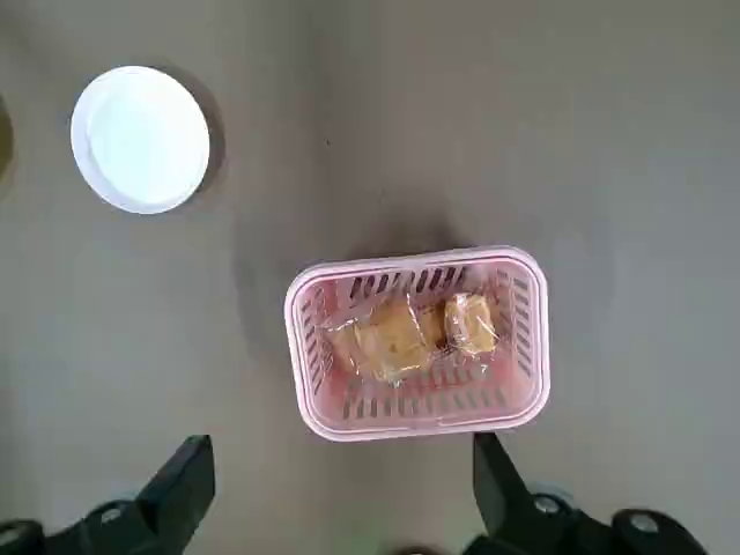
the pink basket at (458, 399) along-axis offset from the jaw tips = 332mm
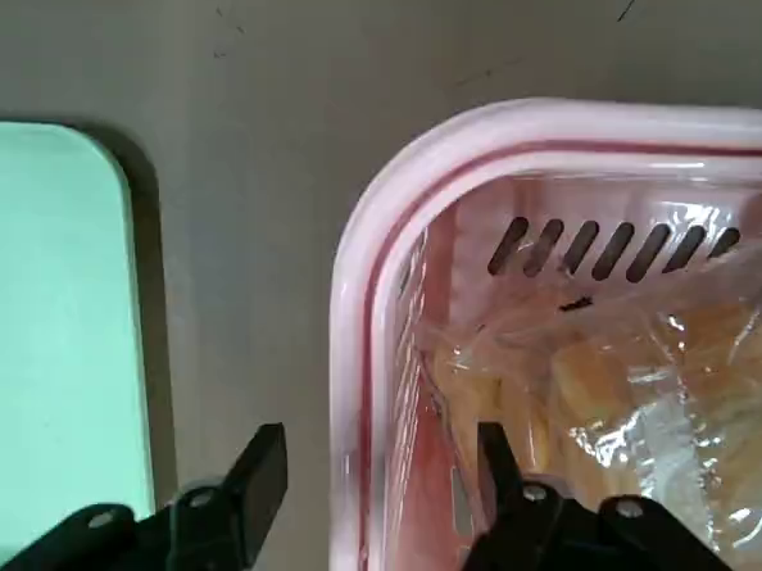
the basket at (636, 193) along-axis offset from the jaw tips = 102mm
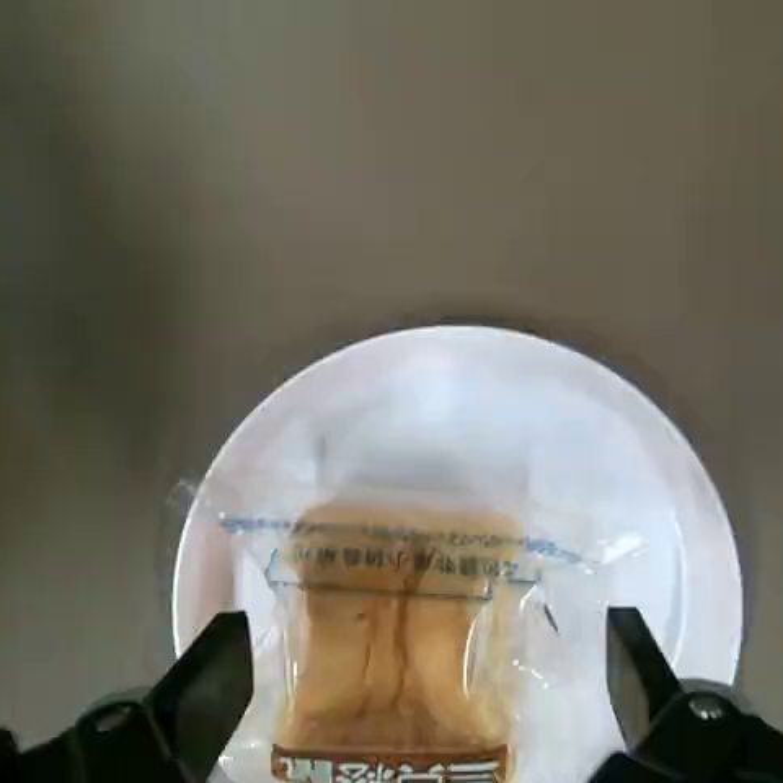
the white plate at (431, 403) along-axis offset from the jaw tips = 68mm
